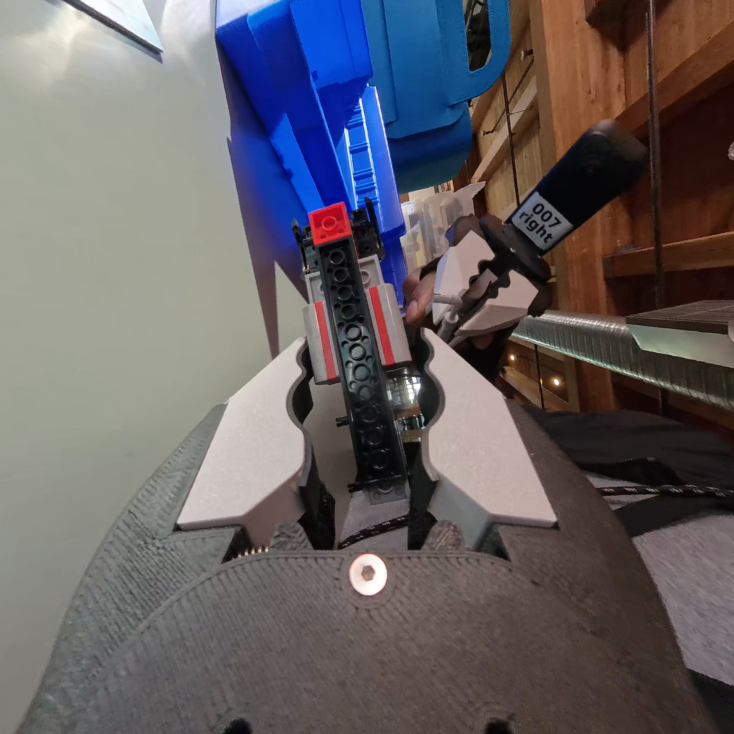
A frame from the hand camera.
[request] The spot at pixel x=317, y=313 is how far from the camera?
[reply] roughly 12.2 centimetres
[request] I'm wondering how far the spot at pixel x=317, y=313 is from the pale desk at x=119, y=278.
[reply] roughly 6.3 centimetres
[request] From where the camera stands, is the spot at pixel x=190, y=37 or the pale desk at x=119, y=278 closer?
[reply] the pale desk at x=119, y=278
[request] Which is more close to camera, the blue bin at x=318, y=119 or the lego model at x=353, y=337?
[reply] the lego model
